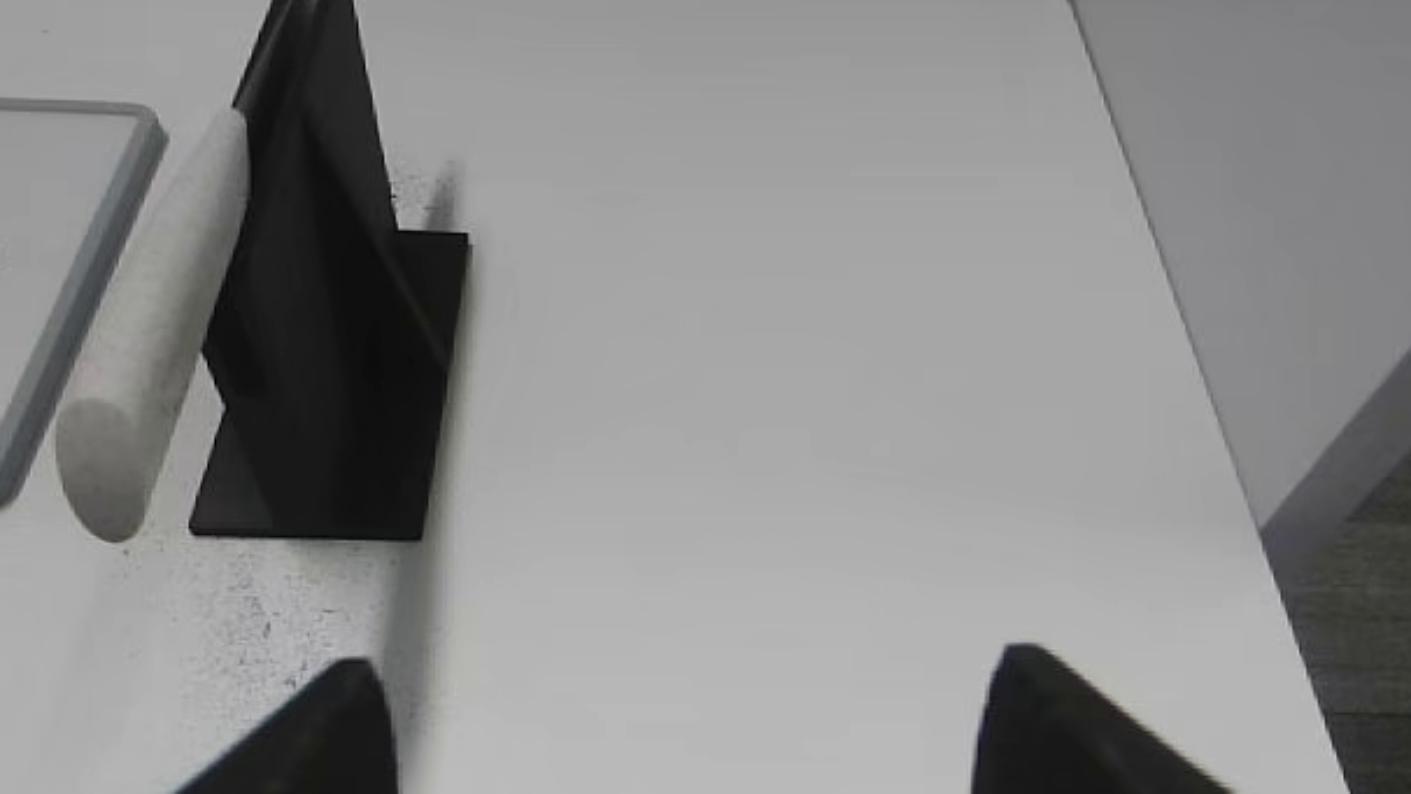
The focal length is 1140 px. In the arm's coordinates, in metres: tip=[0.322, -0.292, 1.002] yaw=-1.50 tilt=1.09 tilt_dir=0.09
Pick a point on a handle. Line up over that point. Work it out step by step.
Handle: pixel (154, 320)
Spot straight below the gripper: below the image
Offset right in the image ~ -0.121 m
Offset up in the image ~ 0.141 m
Image right, in the arm's axes = (cos(yaw), sin(yaw)) = (cos(-1.50), sin(-1.50)) = (0.071, -0.997)
Image up, in the arm's axes = (-sin(yaw), cos(yaw)) = (0.997, 0.071)
Move = offset right * image right + offset up * image up = -0.121 * (0.071, -0.997) + 0.141 * (0.997, 0.071) = (0.132, 0.131) m
Target = tip + move = (0.322, -0.292) + (0.132, 0.131) = (0.454, -0.161) m
Distance to move = sqrt(0.132**2 + 0.131**2) = 0.186 m
Already lined up (within 0.02 m)? 0.186 >= 0.02, so no
